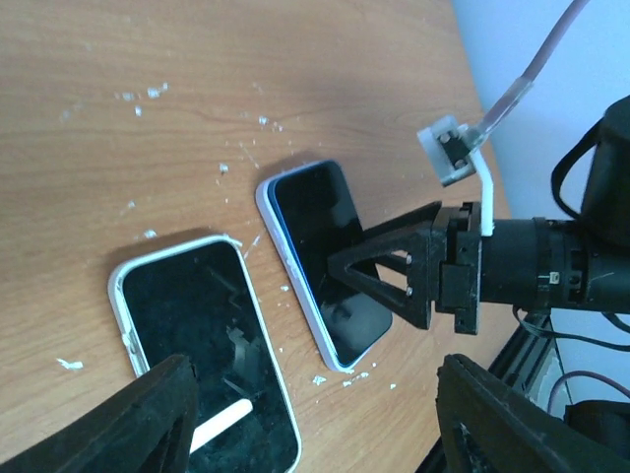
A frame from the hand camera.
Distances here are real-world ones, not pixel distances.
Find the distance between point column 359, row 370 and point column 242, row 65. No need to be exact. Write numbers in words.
two hundred fifty millimetres
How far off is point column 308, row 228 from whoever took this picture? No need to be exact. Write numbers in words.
two hundred seventy-eight millimetres
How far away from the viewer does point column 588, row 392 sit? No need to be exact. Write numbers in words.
six hundred sixty-three millimetres
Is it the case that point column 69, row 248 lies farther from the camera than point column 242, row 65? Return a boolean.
false
